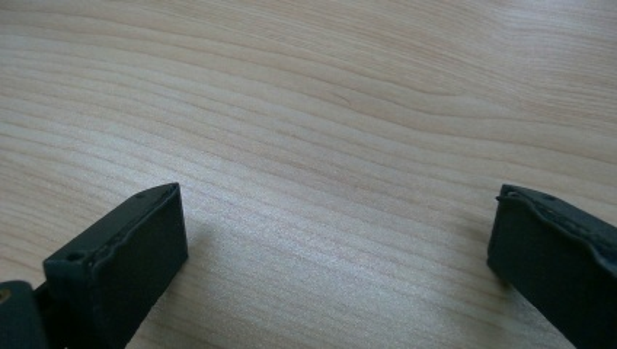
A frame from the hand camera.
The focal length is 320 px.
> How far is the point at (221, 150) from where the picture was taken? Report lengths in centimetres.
Close to 11.2 centimetres.
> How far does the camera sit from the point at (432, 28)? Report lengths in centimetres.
It's roughly 13.9 centimetres from the lens.
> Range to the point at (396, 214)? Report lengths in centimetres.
I'd say 10.1 centimetres.
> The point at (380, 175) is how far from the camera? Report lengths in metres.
Estimated at 0.107 metres.
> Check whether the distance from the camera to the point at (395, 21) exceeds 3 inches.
yes
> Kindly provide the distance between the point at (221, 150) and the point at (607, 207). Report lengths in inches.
My estimate is 5.1 inches.
